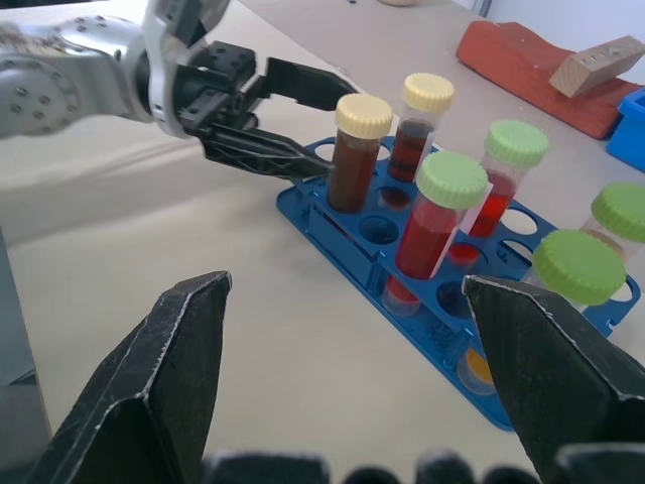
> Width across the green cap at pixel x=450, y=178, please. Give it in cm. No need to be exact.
3 cm.
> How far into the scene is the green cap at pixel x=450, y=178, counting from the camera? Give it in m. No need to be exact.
0.19 m.
